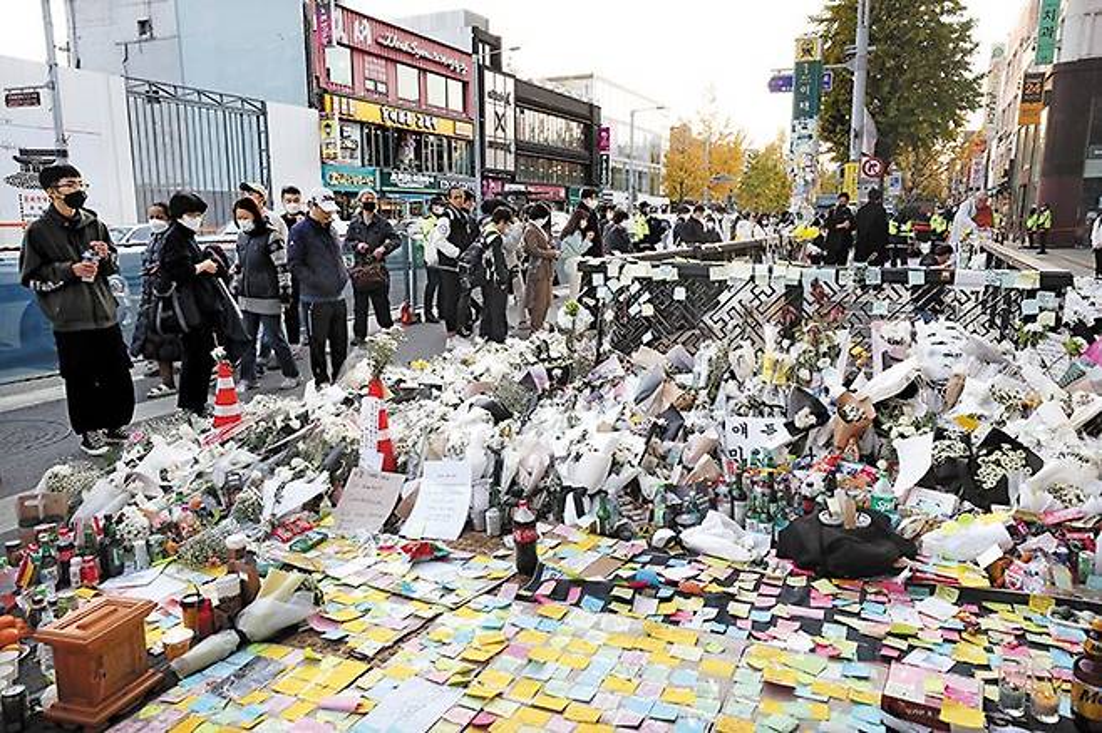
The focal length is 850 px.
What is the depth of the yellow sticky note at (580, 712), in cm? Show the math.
Edge pixels: (565, 709), (600, 717)
Physical span ≈ 12.5 cm
Span in the image = sqrt((600 - 565)^2 + (717 - 709)^2) = 36 px
Distance from the camera = focal length * physical span / span in the image = 850 * 12.5 / 36 = 295.1 cm
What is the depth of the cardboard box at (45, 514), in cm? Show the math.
Edge pixels: (15, 511), (69, 511)
Physical span ≈ 27.5 cm
Span in the image = 69 - 15 = 54 px
Distance from the camera = focal length * physical span / span in the image = 850 * 27.5 / 54 = 432.9 cm
